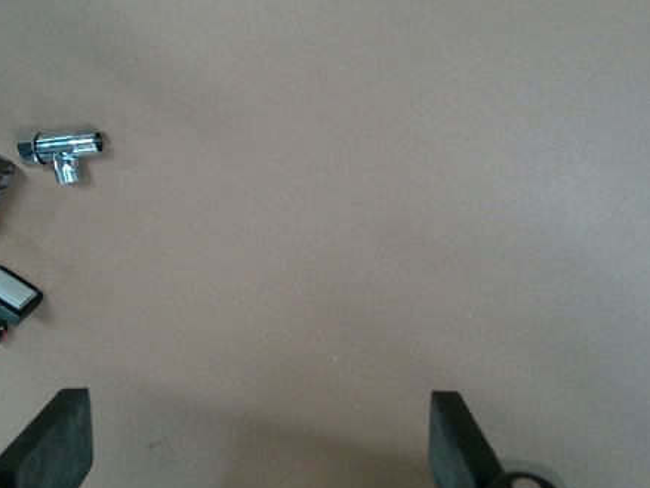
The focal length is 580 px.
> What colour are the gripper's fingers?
Black or very dark grey
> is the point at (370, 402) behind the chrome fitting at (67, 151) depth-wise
yes
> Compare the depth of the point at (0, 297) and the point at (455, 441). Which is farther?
the point at (0, 297)
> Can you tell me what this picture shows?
It shows a mostly bare, plain surface with a shiny T-shaped metal fitting and a couple of partly visible objects on the left, and dark gripper fingers at the bottom.
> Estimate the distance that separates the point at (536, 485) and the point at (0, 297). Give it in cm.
43.3 cm
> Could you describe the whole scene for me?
A smooth, nearly empty surface fills most of the view, with a few tiny pale specks on it. On the left are a shiny T-shaped metal fitting, a bit of something shiny cut off by the edge, and part of a dark object with a light grey panel. Two dark gripper fingers reach in from the bottom.
